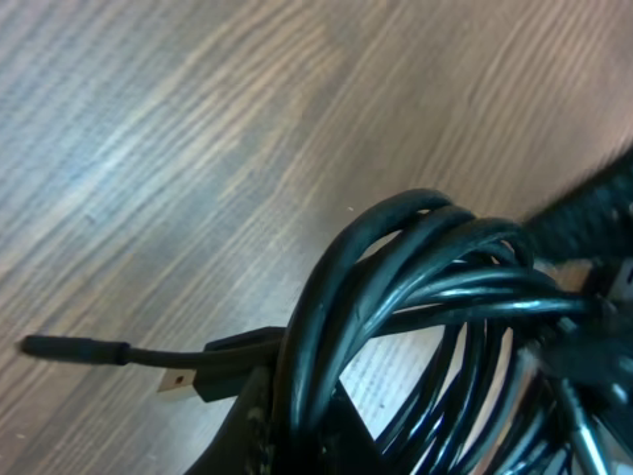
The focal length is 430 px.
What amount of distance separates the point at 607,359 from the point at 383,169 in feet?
0.742

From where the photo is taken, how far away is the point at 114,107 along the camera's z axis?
0.238 meters

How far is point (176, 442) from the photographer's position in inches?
9.84

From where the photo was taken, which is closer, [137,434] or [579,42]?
[137,434]

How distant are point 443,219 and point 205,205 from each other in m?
0.192

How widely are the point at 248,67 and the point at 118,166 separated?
102 mm

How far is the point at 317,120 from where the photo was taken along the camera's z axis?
0.950 feet

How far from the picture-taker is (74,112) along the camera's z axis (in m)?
0.229

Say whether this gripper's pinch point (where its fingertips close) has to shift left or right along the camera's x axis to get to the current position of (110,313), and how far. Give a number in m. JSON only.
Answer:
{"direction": "left", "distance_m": 0.112}

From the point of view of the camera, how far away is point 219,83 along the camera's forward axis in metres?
0.263

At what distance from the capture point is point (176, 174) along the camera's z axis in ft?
0.824

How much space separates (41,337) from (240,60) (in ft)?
0.648

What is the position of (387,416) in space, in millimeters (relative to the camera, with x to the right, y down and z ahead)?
(51, 129, 311)

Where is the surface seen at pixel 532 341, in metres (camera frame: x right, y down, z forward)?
(0.053, 0.026, 0.107)

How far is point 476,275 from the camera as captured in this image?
9.8 cm

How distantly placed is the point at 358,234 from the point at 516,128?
0.334 m

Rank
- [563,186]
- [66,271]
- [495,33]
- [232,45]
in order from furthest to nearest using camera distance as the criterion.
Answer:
1. [563,186]
2. [495,33]
3. [232,45]
4. [66,271]

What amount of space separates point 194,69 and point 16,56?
9.2cm

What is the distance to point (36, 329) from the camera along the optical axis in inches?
8.70

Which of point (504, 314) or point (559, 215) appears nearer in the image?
point (504, 314)

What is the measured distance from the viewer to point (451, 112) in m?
0.337

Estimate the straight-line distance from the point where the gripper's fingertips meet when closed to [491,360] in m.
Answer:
0.051

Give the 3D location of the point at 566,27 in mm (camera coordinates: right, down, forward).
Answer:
(226, -191, 392)

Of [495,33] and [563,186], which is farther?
[563,186]

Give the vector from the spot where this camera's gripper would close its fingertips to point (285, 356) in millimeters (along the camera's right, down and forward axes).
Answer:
(-1, -13, -21)

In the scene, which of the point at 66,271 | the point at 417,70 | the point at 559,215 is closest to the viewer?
the point at 559,215

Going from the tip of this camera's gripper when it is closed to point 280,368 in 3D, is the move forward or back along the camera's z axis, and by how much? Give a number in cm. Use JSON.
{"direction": "back", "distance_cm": 2.1}
